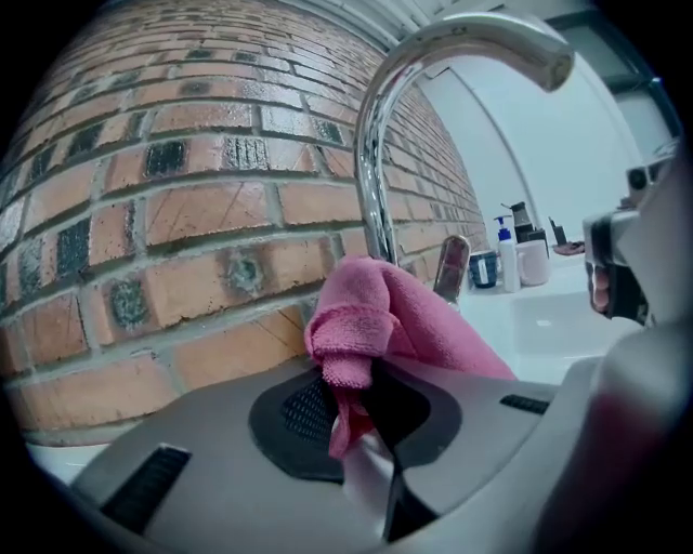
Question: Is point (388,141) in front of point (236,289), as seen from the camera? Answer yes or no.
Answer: No

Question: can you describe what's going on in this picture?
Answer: a gripper is at a sink next to a brick wall, with a cloth held at its jaws or draped right by them. a shiny curved faucet rises behind it, and there are some bottles and cups on the counter in the background.

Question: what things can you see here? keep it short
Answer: faucet, cloth, brick wall, sink, bottles, cups

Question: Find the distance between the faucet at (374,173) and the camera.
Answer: About 10.9 cm

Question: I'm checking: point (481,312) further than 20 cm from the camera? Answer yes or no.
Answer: Yes

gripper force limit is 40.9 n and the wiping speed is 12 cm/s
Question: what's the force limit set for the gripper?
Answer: the gripper force limit is 40.9 n.

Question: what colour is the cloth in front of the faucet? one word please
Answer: pink

